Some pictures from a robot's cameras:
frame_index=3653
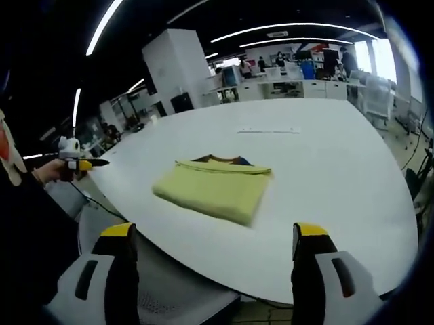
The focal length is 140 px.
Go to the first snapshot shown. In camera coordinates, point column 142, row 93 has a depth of 6.30 metres.
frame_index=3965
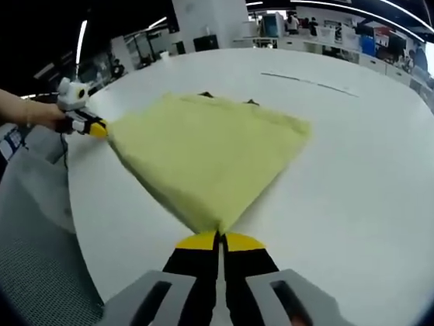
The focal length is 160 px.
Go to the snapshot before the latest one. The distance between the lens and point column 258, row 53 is 5.41 metres.
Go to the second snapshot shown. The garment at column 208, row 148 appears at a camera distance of 0.21 metres.
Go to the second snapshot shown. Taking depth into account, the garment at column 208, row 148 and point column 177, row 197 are 0.08 metres apart.
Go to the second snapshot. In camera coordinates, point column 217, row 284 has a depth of 0.10 metres.
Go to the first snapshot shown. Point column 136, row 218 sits 0.39 metres from the camera.
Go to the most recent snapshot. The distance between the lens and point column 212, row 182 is 0.17 metres.
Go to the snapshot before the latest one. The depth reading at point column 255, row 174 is 0.40 metres.
